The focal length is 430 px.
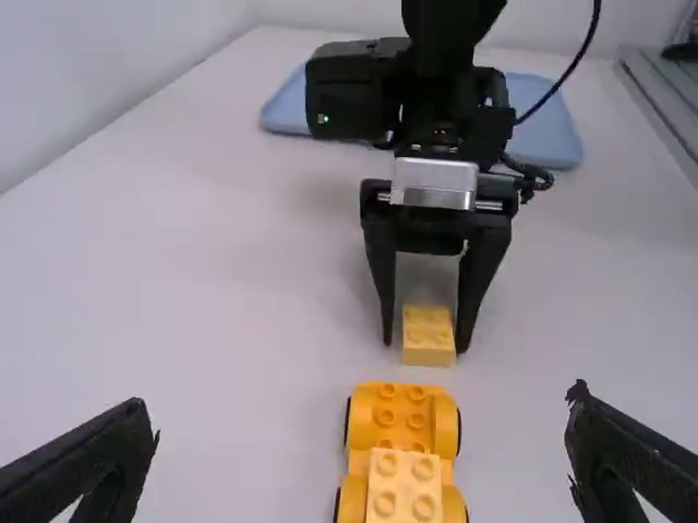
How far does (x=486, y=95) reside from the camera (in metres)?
0.294

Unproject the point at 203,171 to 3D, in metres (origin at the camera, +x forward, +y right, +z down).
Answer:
(0.443, -0.162, -0.098)

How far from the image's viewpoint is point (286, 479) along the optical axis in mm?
222

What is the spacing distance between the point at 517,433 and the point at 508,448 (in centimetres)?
1.2

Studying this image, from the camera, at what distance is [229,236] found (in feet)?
1.202

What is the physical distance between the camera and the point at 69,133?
1.575 feet

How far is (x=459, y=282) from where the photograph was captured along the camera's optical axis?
279 millimetres

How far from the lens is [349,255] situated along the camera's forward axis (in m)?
0.354

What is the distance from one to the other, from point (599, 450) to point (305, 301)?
0.248 m

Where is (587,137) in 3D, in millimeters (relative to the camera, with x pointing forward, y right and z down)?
(532, 288, -161)

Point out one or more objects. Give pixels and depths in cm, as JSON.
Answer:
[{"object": "pale yellow brick", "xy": [406, 484], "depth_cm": 18.4}]

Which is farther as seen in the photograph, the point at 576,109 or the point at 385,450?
the point at 576,109

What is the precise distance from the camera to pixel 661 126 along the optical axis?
54.7cm

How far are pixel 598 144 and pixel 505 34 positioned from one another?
1.241 feet

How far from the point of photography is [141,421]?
0.298 ft

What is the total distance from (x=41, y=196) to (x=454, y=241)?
387mm

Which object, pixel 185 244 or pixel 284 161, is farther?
pixel 284 161

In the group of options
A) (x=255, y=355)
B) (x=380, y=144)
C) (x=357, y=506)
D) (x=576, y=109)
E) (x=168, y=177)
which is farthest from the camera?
(x=576, y=109)
